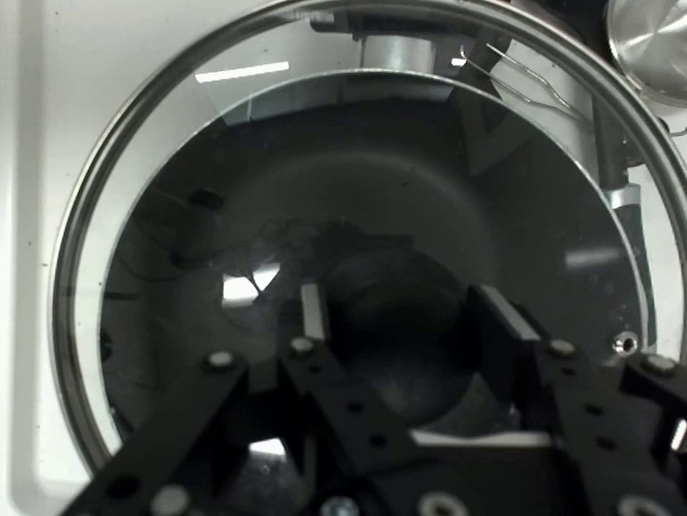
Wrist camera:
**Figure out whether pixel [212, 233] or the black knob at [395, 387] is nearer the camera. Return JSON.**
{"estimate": "black knob at [395, 387]"}

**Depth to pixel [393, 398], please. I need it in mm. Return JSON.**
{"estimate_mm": 151}

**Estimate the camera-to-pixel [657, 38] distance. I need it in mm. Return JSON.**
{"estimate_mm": 289}

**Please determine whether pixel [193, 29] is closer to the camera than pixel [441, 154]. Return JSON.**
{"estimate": false}

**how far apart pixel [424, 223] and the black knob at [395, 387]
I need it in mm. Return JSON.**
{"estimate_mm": 73}

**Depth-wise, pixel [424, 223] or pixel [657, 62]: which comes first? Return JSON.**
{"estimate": "pixel [424, 223]"}

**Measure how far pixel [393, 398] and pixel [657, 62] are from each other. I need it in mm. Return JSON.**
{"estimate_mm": 250}

